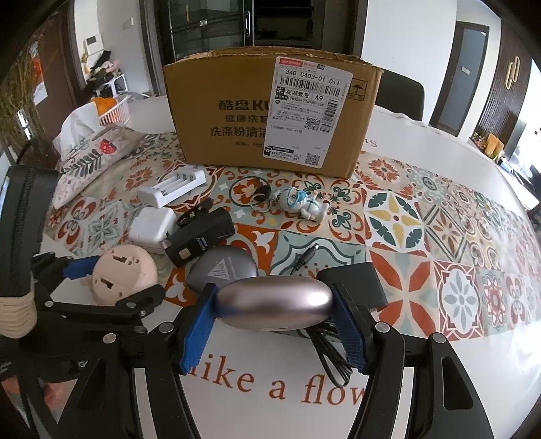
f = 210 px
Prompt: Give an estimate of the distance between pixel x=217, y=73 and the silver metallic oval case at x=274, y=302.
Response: Close to 214 mm.

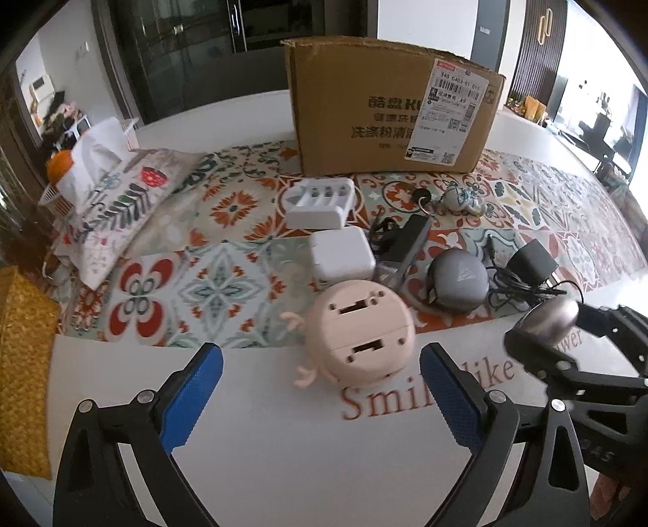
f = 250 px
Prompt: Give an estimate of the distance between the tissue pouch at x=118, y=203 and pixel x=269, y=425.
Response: Close to 271 mm.

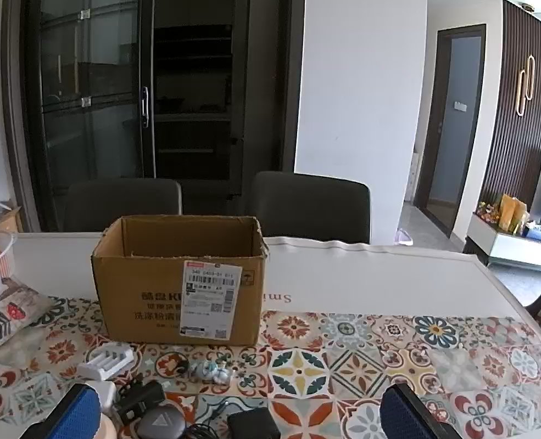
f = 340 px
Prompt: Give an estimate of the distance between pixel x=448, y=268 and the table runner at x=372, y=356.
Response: Close to 445 mm.

